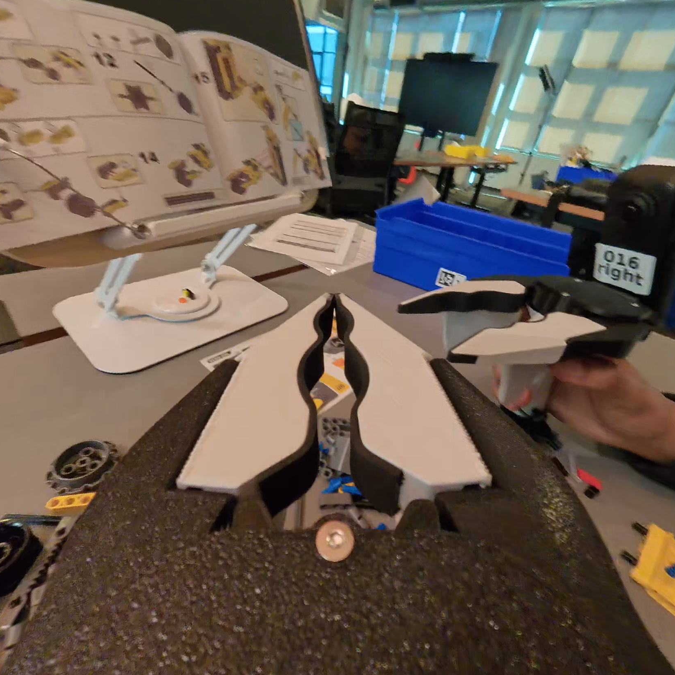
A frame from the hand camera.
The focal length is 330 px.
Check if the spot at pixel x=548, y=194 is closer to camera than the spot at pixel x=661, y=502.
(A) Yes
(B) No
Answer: (B) No
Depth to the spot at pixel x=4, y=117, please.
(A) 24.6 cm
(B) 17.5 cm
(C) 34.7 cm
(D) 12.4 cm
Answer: (B) 17.5 cm
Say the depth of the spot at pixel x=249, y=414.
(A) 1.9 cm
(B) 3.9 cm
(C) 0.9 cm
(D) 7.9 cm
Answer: (D) 7.9 cm
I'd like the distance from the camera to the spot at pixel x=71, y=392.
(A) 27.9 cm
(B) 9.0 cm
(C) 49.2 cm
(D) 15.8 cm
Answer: (A) 27.9 cm
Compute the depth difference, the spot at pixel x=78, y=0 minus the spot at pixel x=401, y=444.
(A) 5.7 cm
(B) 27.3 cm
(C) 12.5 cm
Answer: (C) 12.5 cm
